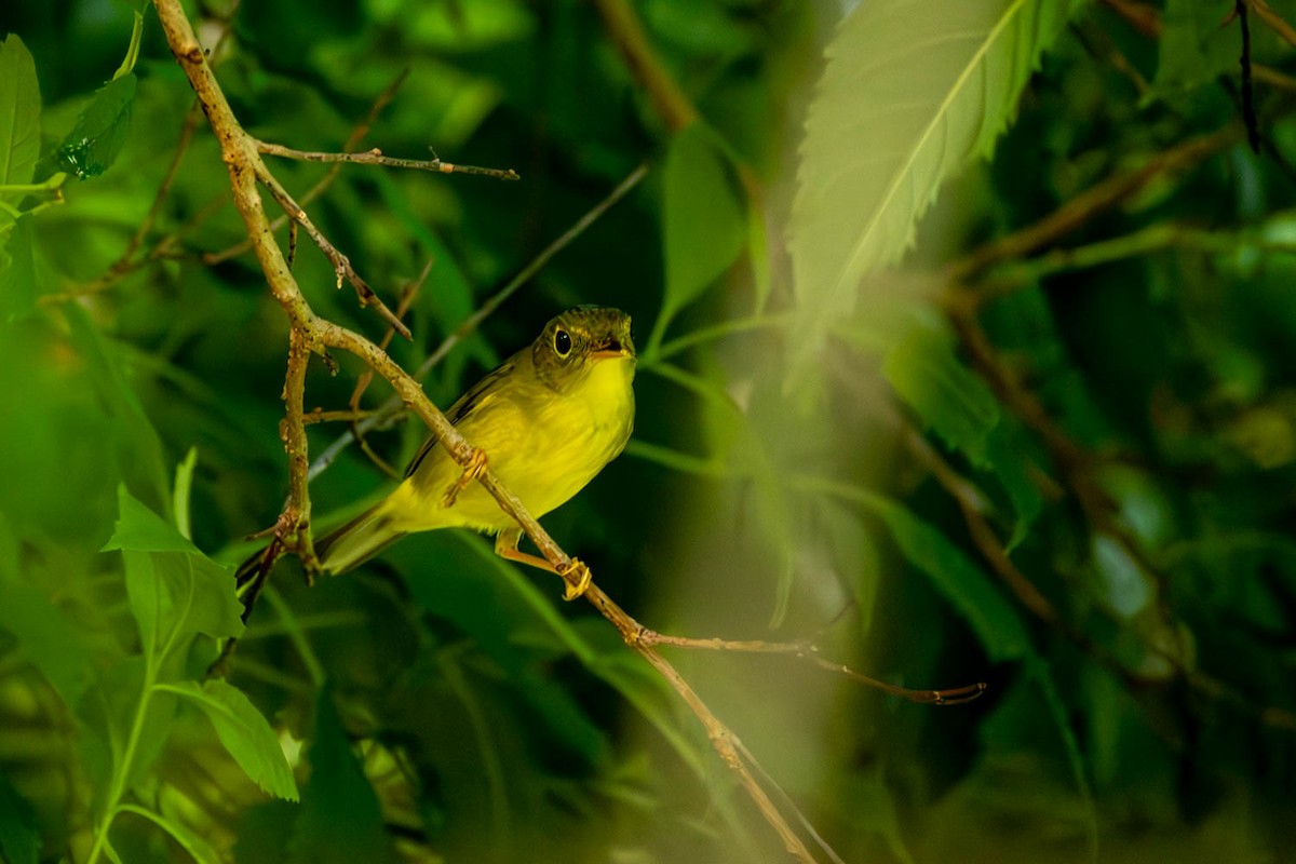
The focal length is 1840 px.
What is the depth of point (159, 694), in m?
0.40
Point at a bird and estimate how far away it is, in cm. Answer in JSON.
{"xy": [513, 437], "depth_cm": 39.4}
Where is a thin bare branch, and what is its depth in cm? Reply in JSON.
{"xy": [480, 315], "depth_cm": 42.6}
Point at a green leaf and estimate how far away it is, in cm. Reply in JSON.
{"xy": [698, 218], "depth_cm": 46.2}
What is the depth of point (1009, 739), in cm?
59.3
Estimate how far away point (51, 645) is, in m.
0.41
